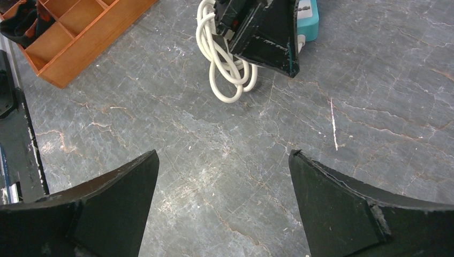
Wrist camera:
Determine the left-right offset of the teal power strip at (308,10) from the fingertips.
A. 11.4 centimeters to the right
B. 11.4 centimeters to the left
A
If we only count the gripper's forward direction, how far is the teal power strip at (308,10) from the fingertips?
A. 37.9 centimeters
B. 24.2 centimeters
B
